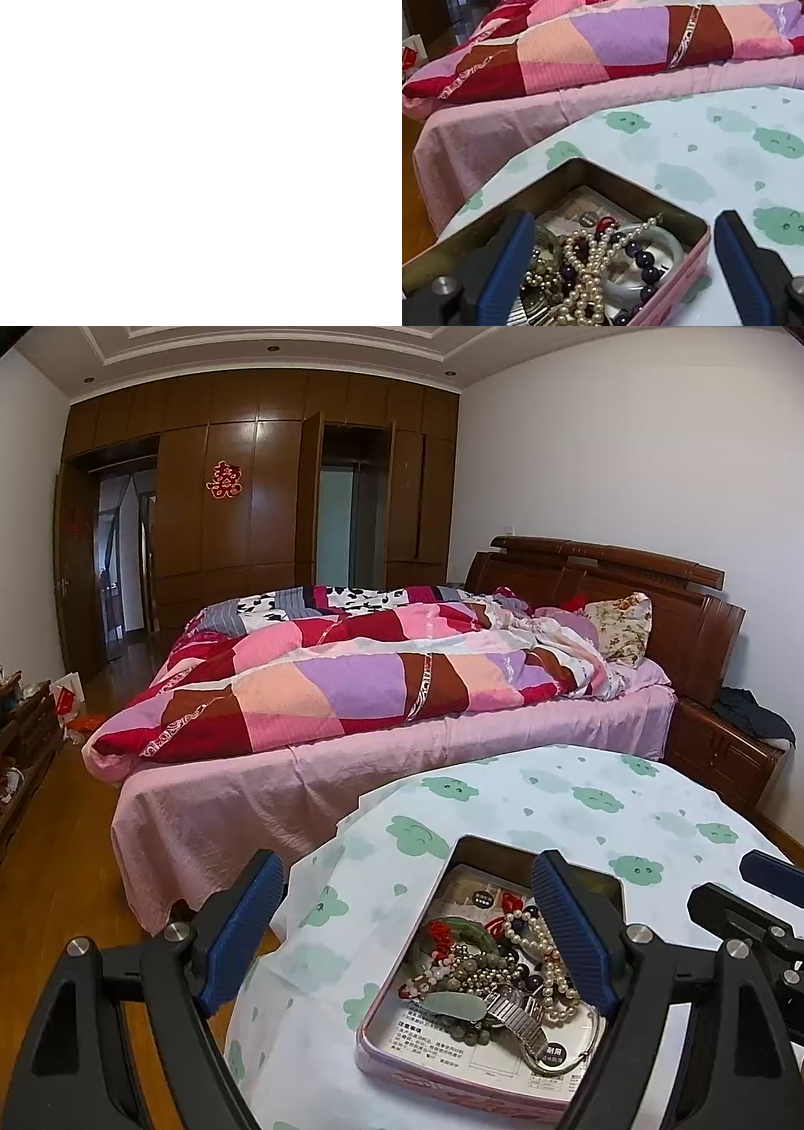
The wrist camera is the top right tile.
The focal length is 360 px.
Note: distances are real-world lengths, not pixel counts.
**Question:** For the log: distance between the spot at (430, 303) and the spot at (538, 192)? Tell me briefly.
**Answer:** It's about 0.237 metres.

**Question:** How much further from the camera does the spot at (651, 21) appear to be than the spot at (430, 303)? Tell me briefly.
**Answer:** The gap is 0.797 metres.

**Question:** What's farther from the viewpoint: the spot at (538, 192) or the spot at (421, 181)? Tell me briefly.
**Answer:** The spot at (421, 181) is more distant.

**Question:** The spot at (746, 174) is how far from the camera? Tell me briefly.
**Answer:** About 0.342 metres from the camera.

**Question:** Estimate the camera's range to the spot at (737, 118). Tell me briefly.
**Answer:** Its depth is about 0.416 metres.

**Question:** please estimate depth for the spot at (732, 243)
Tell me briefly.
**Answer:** Around 0.102 metres.

